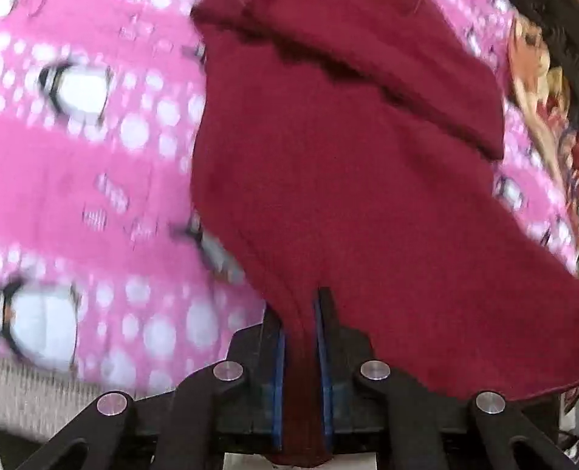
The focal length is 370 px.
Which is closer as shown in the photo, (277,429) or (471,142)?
(277,429)

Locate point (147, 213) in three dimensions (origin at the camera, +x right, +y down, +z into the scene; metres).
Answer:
(-0.081, -0.012, 0.202)

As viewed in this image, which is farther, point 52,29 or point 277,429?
point 52,29

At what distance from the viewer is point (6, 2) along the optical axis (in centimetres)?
17.5

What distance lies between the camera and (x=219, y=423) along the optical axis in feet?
0.239

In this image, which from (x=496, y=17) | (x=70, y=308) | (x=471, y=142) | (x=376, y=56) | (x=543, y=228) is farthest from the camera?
(x=496, y=17)

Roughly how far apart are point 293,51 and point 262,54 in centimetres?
2.9

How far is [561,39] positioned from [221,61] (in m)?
1.340

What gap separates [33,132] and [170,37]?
0.130 m

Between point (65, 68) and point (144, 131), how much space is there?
0.075 meters

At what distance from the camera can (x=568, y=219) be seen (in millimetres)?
497

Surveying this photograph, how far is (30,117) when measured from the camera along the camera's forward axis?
0.178 meters

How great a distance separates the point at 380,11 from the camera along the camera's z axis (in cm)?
35.0

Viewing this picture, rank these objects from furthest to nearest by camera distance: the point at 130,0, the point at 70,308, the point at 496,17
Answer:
the point at 496,17, the point at 130,0, the point at 70,308

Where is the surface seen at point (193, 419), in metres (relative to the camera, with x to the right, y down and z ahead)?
(-0.020, 0.038, 0.069)

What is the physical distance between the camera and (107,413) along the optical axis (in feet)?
0.222

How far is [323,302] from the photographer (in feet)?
0.383

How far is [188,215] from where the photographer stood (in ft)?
0.704

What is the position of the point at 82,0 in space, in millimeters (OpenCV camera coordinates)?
(-163, -179, 216)

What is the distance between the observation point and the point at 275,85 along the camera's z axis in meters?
0.260

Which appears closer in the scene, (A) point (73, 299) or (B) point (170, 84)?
(A) point (73, 299)

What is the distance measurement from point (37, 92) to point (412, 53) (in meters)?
0.346

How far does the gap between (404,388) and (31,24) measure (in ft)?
0.982
